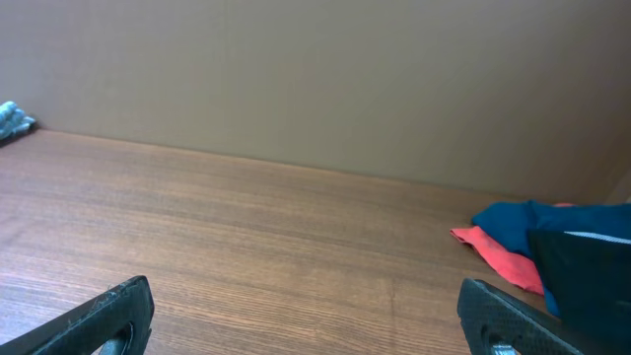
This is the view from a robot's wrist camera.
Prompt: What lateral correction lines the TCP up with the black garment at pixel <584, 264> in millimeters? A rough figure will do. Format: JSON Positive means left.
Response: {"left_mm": -296}

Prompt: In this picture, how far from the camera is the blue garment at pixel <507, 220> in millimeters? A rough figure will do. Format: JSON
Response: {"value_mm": 445}

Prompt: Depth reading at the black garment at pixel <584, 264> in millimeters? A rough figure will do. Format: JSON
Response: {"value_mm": 347}

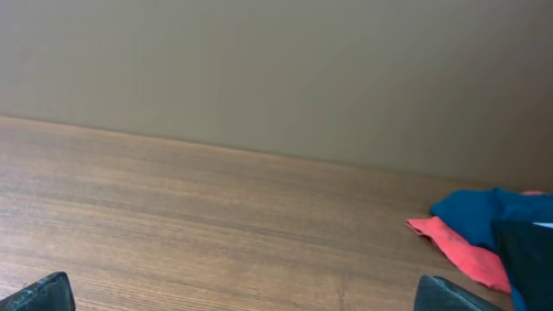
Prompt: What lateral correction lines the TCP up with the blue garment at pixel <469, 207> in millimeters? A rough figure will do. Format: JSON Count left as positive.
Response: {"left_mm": -271}

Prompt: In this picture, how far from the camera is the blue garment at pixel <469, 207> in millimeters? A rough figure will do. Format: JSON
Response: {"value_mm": 446}

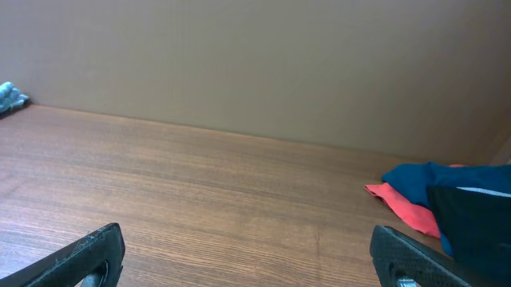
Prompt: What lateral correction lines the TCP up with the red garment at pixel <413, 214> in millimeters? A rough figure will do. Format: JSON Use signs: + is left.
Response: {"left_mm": -249}

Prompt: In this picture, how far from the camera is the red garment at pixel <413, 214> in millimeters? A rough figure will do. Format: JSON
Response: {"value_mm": 400}

